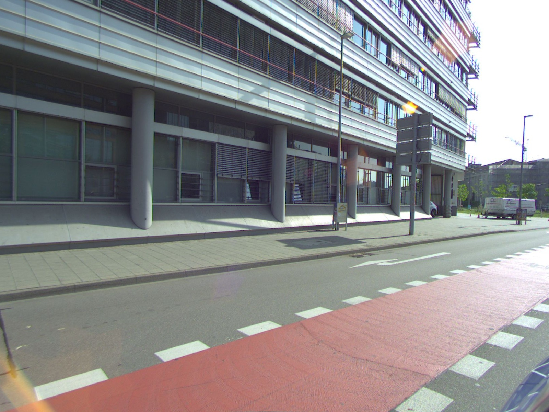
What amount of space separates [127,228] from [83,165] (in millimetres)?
2008

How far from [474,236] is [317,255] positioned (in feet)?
33.9

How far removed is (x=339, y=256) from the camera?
9659mm

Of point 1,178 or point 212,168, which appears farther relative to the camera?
point 212,168

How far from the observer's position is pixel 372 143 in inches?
744

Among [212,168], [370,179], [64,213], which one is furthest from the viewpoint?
[370,179]

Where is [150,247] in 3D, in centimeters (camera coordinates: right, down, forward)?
(-330, 106, 904)

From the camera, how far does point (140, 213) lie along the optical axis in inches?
384

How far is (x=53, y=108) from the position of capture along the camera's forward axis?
859 centimetres

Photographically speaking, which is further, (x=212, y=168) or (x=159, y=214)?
(x=212, y=168)

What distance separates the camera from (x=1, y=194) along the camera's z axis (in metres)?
8.07

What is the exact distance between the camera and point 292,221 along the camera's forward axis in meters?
14.6

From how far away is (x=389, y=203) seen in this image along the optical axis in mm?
23088

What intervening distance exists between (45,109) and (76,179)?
186cm

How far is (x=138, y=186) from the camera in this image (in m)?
9.71

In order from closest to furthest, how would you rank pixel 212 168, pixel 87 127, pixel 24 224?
pixel 24 224, pixel 87 127, pixel 212 168

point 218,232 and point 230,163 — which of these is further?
point 230,163

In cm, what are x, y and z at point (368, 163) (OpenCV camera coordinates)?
(573, -247, 2076)

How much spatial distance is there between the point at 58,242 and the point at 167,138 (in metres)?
4.70

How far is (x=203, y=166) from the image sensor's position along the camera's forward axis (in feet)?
41.0

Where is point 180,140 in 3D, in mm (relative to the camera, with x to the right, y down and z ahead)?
(-3145, -2105, 11368)

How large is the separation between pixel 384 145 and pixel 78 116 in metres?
16.1

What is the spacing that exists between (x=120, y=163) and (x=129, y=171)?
1.17 feet
